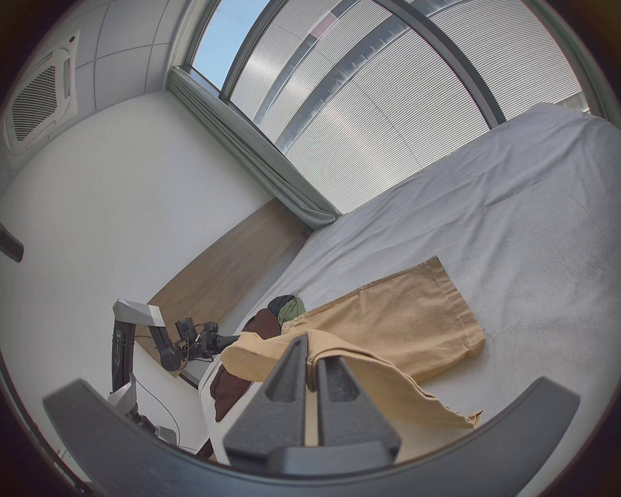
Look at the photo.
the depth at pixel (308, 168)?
127.1cm from the camera.

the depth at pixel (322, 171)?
123.9cm from the camera.

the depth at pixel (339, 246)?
80.3cm from the camera.

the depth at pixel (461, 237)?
29.4cm from the camera.

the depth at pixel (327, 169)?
121.4cm from the camera.

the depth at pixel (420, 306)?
25.9cm from the camera.

